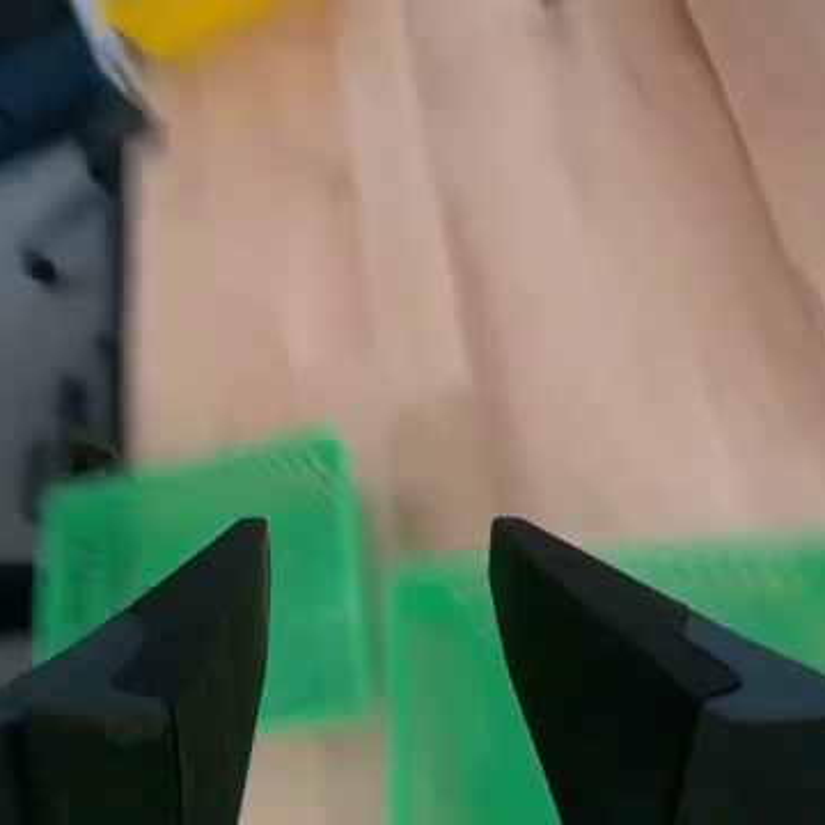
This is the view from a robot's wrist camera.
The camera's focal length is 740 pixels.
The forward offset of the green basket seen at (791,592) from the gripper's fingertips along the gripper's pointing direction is 12.5 cm.
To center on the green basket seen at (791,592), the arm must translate right.
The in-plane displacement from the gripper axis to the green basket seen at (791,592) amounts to 15.6 cm right and 9.2 cm down.
